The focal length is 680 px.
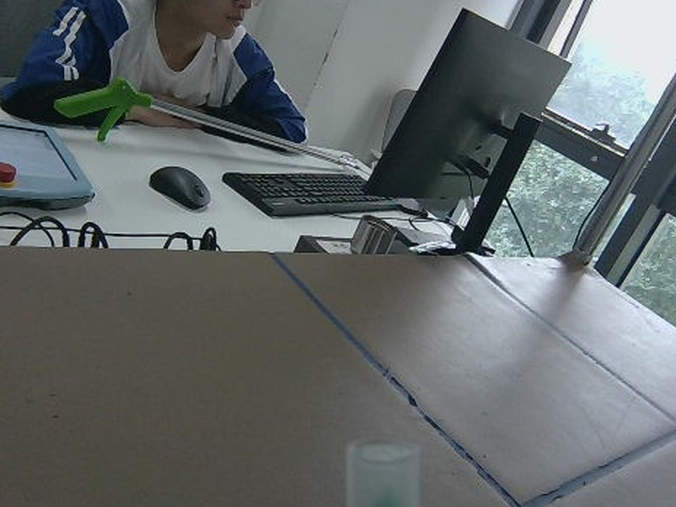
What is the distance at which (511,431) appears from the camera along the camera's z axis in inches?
26.89

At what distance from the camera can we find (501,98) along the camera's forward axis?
118.8 cm

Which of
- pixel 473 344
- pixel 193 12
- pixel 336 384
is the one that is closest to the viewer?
pixel 336 384

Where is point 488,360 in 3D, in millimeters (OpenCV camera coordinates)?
(177, 125, 807)

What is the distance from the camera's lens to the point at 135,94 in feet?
3.800

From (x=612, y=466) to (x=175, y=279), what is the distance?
1.580ft

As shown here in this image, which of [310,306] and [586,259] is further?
[586,259]

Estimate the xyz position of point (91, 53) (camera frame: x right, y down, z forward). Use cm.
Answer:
(-46.4, -37.6, 126.1)

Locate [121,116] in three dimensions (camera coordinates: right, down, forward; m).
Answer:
(-0.394, -0.250, 1.228)

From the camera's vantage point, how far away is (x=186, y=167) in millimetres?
1236

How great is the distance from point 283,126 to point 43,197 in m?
0.747

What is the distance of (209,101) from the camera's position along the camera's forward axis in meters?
1.498

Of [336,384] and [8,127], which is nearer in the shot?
[336,384]

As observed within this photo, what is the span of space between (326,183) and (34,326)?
939 millimetres

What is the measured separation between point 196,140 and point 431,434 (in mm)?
938

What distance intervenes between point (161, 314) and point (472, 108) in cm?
71.3

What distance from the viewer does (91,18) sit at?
49.60 inches

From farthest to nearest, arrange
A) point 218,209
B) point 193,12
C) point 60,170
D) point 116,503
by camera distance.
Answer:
point 193,12, point 218,209, point 60,170, point 116,503

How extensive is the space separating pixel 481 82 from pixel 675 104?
396 millimetres

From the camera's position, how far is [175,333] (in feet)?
1.952

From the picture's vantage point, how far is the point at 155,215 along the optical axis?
3.319 feet

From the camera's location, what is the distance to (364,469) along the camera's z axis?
15.3cm
